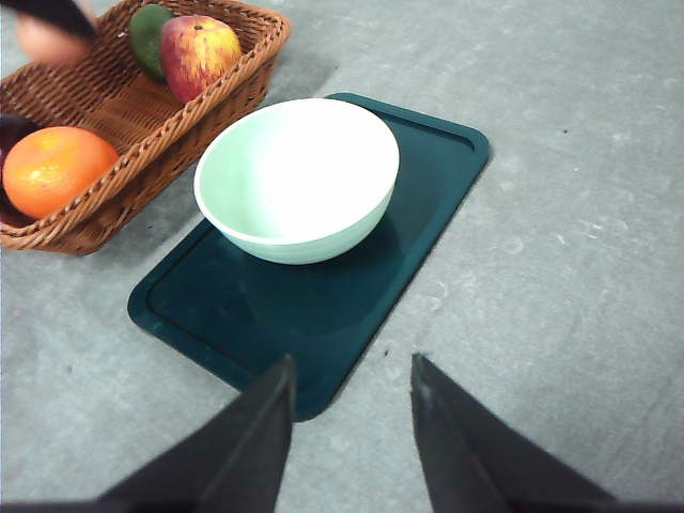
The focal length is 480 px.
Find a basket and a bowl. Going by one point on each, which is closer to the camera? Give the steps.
Basket: at (103, 95), depth: about 46.9 cm
Bowl: at (295, 181), depth: about 36.8 cm
Depths: 36.8 < 46.9
Closer to the camera: bowl
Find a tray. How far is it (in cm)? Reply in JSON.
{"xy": [236, 310], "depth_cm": 32.2}
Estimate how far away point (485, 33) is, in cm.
48.4
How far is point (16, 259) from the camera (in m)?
0.376
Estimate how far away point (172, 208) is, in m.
0.390
